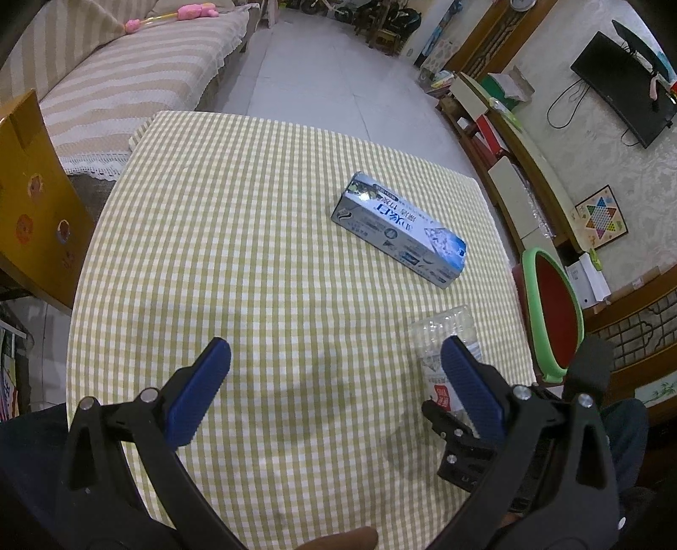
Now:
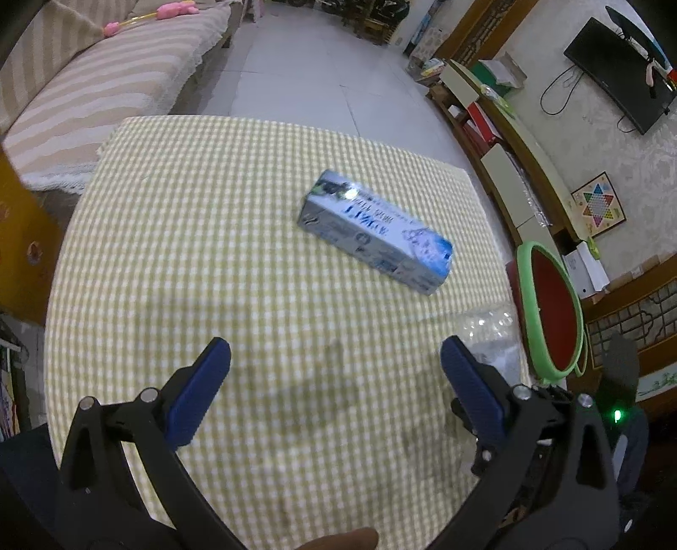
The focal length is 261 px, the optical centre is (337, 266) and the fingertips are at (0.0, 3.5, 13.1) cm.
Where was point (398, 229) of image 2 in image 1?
[421, 227]
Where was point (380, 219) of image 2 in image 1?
[405, 217]
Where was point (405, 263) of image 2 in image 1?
[426, 257]
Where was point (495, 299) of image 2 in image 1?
[502, 298]
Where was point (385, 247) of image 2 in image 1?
[409, 241]
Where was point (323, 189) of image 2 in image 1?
[357, 188]
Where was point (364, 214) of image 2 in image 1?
[392, 212]
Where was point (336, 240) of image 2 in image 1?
[366, 234]
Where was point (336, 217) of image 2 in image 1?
[368, 213]
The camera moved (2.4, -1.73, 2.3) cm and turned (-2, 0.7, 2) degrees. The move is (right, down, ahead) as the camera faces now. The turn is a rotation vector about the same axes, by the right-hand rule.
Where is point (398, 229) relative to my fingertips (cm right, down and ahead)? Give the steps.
Same point in image 1: (421, 227)
Lens distortion: too large to triangulate
Depth by eye ≈ 22.0 cm
Right of the camera ≈ 5.3 cm
Down from the camera ≈ -3.1 cm
Offset = (right, down, depth) − fingertips = (5.3, -3.1, 22.0) − (0.0, 3.5, 13.1) = (5.3, -6.6, 8.9) cm
If I closed now, would that point be between the fingertips? no
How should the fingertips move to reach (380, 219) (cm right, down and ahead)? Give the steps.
Same point in image 1: (405, 217)
Lens distortion: too large to triangulate
Depth by eye ≈ 21.7 cm
Right of the camera = (x − centre x) × depth / focal length = (380 − 337) × 21.7 / 261 = 3.6 cm
Down from the camera = (y − centre y) × depth / focal length = (219 − 266) × 21.7 / 261 = -3.9 cm
Offset = (right, down, depth) − fingertips = (3.6, -3.9, 21.7) − (0.0, 3.5, 13.1) = (3.6, -7.4, 8.6) cm
If I closed now, would that point be between the fingertips? no
